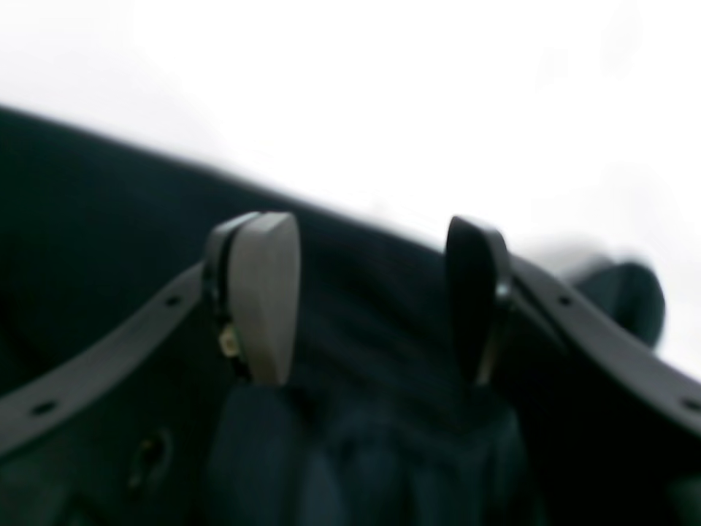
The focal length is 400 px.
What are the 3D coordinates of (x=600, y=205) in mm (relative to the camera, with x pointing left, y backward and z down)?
(-125, -194, -29)

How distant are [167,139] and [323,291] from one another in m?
0.133

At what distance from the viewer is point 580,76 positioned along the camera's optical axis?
0.199m

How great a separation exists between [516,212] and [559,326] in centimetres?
14.7

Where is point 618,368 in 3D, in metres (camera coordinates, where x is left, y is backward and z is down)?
(-0.039, -0.056, 0.015)

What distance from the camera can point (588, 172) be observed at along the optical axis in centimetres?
19.6

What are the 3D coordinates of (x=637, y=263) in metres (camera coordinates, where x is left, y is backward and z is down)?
(-0.140, -0.188, 0.000)

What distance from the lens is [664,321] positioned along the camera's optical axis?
0.185 metres

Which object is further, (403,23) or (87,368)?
(403,23)

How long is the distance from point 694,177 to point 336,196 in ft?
0.584

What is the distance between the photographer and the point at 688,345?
0.182 metres

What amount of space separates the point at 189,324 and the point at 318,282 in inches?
4.66

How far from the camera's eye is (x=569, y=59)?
200 mm

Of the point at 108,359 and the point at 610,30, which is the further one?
the point at 610,30

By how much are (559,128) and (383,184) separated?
9.4 centimetres

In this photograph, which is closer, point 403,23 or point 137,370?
point 137,370

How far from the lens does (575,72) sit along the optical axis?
0.199 meters

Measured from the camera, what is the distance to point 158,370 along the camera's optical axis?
0.225 feet

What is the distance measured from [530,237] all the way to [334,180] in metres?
0.107

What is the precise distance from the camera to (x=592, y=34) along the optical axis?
0.198 meters

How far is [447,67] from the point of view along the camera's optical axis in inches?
8.33
